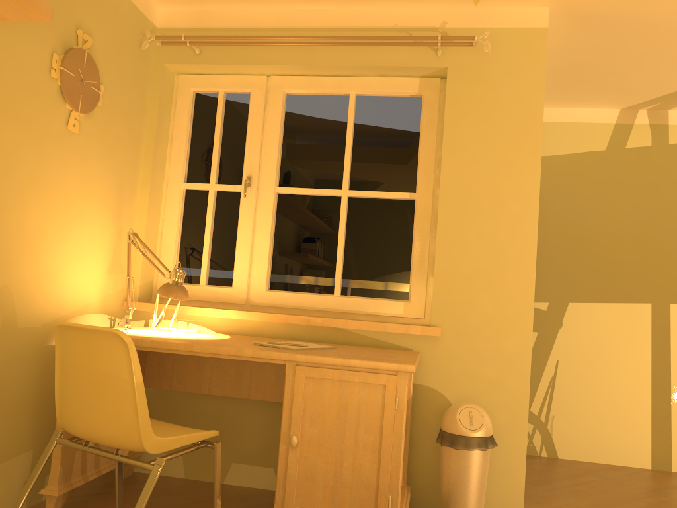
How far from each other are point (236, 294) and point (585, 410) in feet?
8.16

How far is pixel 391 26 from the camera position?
293 cm

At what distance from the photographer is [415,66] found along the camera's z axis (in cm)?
289

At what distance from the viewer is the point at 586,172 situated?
406 cm

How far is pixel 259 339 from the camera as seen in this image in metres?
2.69

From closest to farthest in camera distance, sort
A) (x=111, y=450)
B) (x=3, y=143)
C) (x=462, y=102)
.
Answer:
(x=3, y=143) < (x=111, y=450) < (x=462, y=102)

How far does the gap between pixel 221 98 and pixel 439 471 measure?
2.20m

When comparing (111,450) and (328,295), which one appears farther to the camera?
(328,295)

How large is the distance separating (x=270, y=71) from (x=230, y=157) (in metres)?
0.50

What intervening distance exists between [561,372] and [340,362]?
242 cm

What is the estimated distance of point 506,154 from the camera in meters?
2.77

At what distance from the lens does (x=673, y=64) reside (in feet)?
10.9

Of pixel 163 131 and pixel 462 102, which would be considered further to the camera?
pixel 163 131

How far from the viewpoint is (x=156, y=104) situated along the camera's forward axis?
309 cm

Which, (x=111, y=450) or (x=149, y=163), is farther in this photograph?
(x=149, y=163)

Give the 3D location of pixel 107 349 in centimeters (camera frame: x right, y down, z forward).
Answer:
(-71, 29, 180)

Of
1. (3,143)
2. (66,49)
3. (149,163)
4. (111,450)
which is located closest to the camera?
(3,143)

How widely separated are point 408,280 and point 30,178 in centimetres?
174

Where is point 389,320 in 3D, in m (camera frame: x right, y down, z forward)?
(0.25, 0.33, 2.94)

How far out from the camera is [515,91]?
2.79 metres

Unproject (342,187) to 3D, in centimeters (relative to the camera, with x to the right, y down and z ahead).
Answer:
(2, -34, 303)

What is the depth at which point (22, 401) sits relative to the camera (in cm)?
228

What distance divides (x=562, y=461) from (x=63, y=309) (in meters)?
3.17
